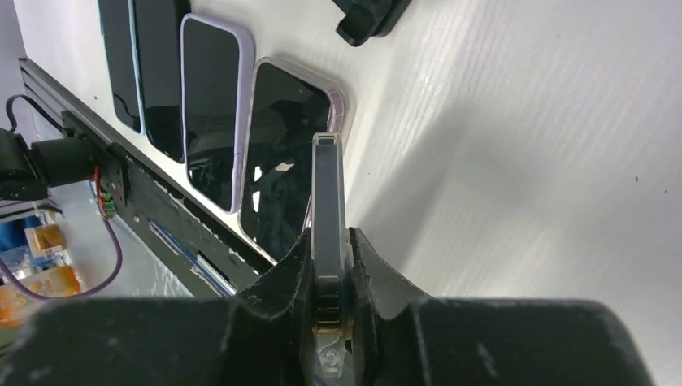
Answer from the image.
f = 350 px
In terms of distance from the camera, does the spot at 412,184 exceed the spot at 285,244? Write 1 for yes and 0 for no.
0
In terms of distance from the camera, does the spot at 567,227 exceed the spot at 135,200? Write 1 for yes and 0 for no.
0
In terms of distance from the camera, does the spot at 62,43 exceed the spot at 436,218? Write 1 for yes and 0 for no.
1
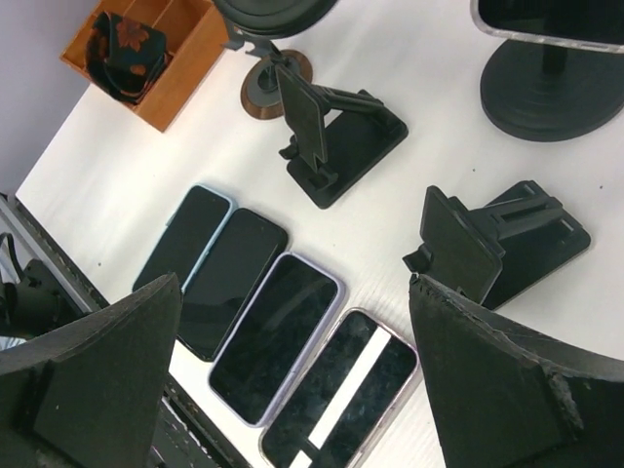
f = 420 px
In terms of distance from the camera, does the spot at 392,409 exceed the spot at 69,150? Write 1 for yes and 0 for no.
0
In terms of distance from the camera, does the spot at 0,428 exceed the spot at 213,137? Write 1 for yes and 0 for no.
0
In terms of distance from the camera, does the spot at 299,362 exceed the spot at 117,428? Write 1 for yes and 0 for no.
1
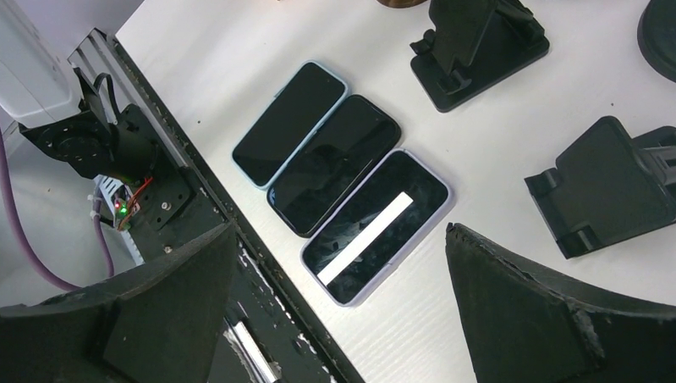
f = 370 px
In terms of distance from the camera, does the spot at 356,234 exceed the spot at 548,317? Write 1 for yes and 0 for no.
1
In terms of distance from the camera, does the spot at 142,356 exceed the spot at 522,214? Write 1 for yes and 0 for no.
0
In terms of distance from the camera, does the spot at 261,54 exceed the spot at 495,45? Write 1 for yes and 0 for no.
1
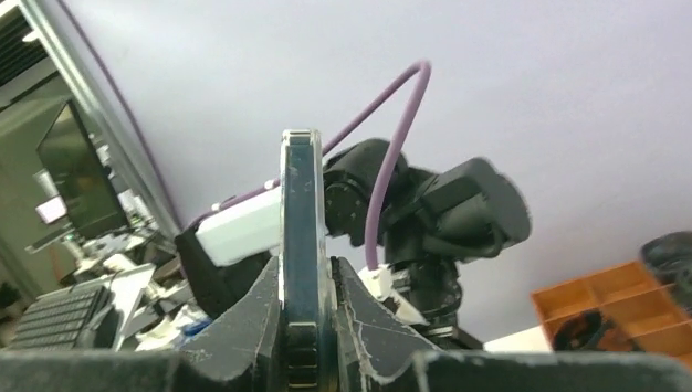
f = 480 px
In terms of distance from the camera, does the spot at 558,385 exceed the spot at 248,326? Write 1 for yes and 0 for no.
0
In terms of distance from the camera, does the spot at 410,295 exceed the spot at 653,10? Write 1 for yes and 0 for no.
0
